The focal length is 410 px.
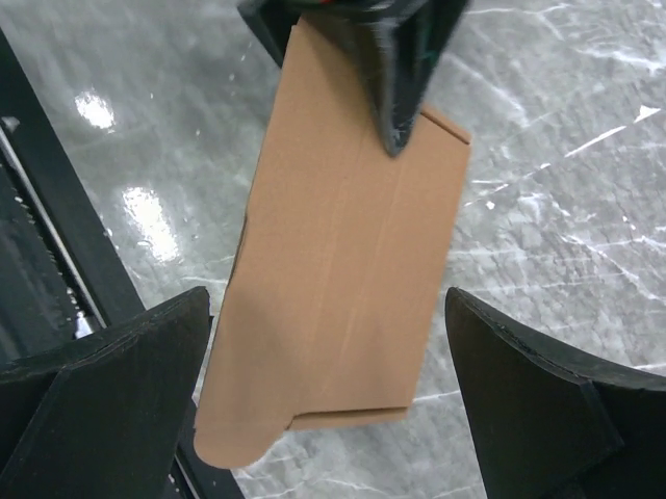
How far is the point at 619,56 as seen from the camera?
33.1 cm

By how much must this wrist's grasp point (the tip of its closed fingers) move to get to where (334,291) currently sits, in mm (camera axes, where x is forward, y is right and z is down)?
(60, 2, 4)

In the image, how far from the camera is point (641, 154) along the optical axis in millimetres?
336

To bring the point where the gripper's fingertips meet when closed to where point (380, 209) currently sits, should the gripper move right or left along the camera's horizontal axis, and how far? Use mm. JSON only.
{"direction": "right", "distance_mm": 27}

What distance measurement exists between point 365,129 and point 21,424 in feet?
0.598

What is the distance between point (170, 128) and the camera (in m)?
0.271

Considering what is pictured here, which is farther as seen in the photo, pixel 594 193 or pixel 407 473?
pixel 594 193

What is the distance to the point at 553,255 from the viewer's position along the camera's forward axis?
1.058 ft

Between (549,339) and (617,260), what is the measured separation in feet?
0.976

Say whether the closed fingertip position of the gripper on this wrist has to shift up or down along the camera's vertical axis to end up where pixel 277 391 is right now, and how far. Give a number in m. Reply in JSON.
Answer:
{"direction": "down", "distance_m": 0.050}

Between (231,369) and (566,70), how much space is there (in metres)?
0.332

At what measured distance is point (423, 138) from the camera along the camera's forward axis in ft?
0.767

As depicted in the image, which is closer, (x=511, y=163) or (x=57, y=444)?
(x=57, y=444)

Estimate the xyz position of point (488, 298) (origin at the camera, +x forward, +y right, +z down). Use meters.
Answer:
(0.313, 0.113, 0.040)

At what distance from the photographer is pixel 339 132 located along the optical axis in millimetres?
201

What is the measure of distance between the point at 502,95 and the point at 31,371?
13.02 inches

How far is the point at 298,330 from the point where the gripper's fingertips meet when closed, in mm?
56

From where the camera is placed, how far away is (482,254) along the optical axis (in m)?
0.311

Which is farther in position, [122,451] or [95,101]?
[95,101]

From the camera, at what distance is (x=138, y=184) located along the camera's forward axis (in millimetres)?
268

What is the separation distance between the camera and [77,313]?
0.261 meters

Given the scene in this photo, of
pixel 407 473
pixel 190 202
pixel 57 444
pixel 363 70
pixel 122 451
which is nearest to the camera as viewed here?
pixel 57 444

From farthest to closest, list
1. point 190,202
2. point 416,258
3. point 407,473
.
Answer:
point 407,473 → point 190,202 → point 416,258

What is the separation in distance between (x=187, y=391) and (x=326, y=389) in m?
0.101

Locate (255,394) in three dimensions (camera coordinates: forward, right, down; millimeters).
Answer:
(186, -39, 67)

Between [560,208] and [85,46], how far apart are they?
0.359 m

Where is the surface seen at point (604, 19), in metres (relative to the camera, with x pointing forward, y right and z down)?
(0.328, 0.213, -0.185)
